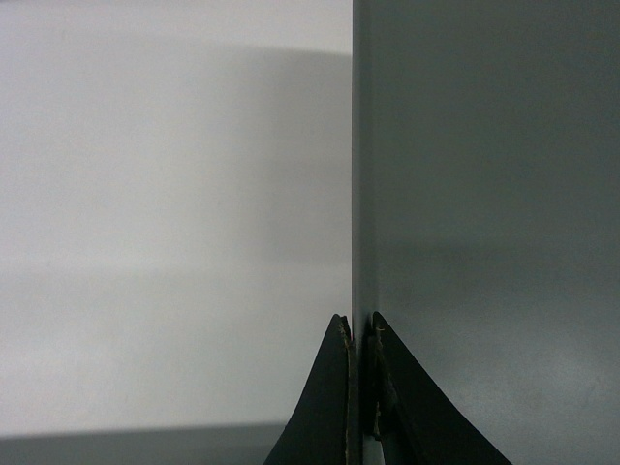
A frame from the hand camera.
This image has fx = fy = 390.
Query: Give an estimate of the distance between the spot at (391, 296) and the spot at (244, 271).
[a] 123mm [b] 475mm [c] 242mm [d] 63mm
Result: a
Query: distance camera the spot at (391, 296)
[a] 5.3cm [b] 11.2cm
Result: b
